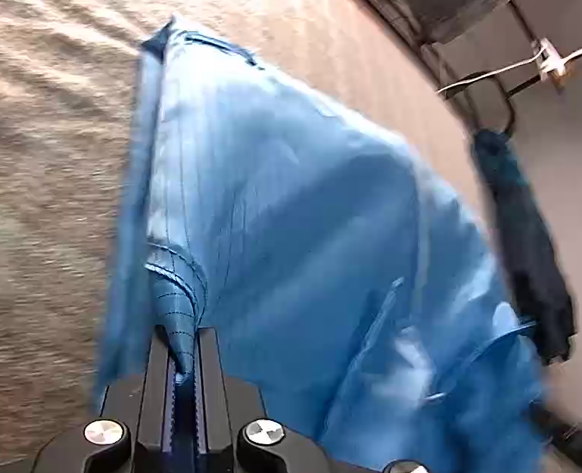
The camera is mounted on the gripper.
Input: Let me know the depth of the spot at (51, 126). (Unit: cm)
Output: That's 19 cm.
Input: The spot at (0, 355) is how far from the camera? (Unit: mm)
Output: 139 mm or so.
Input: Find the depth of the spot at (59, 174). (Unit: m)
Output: Approximately 0.18 m.
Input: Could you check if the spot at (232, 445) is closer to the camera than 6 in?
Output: yes
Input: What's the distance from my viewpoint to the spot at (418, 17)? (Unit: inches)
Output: Maybe 38 in.
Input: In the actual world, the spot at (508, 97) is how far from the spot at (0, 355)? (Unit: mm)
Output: ~1600 mm
